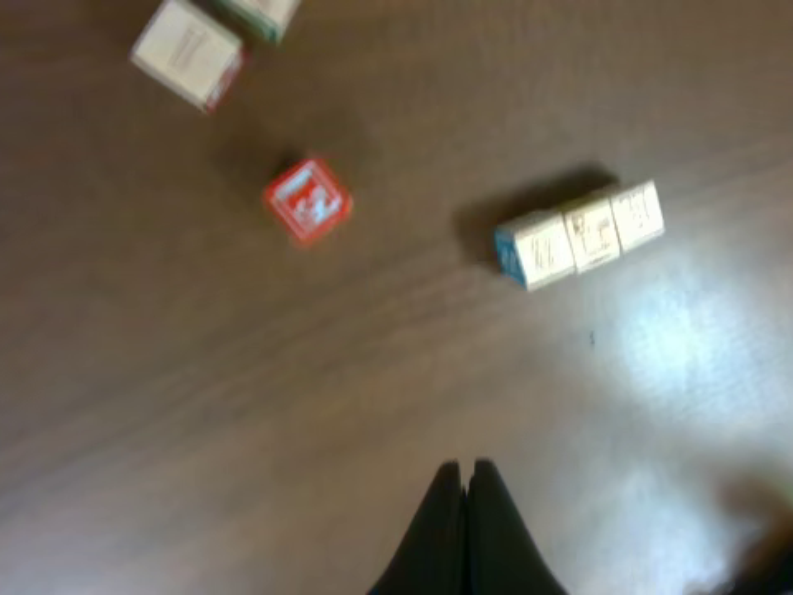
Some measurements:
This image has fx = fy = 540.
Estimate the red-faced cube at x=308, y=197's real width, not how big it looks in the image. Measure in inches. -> 1.2 in.
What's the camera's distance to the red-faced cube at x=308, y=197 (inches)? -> 9.7 in.
